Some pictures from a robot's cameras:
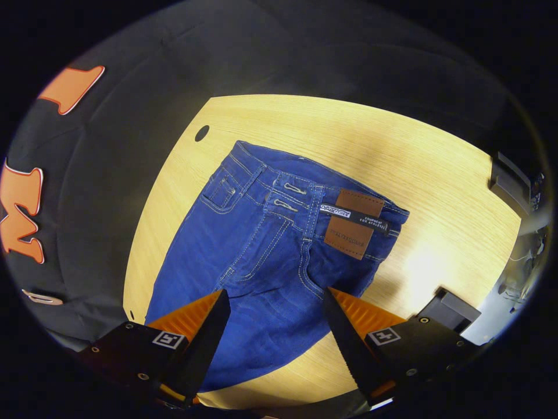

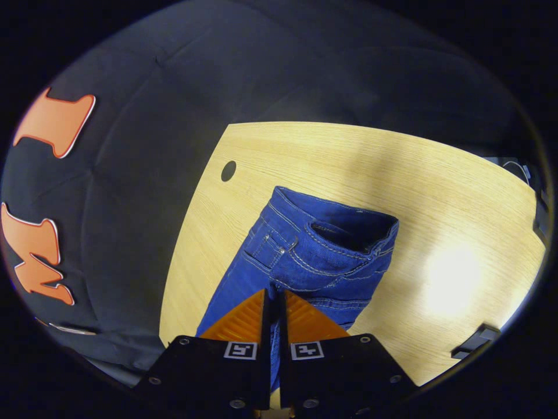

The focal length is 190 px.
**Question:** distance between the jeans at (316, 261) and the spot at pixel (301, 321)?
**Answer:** ~5.5 centimetres

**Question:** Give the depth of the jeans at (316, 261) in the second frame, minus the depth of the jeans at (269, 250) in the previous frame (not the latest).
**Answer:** -7.9 centimetres

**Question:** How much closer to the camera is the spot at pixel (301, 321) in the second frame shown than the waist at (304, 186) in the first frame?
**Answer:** 11.0 centimetres

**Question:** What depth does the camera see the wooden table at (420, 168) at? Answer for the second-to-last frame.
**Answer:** ~15.5 centimetres

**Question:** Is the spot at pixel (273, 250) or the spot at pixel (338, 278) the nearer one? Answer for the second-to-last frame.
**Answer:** the spot at pixel (338, 278)

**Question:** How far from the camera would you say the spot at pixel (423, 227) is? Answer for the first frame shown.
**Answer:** ~14.4 centimetres

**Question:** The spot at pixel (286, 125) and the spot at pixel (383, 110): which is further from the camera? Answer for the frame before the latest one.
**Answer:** the spot at pixel (286, 125)

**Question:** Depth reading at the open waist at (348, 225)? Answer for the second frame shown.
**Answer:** ~19.6 centimetres

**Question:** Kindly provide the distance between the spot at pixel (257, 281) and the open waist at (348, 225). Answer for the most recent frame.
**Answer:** ~16.3 centimetres

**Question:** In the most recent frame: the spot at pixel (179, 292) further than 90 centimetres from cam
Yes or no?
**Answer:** no

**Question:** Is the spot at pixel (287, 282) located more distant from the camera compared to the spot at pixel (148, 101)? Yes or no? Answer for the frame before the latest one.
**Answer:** no

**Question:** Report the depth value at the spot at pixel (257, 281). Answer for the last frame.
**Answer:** ~25.9 centimetres

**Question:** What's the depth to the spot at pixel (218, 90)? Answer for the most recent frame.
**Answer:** ~40.2 centimetres

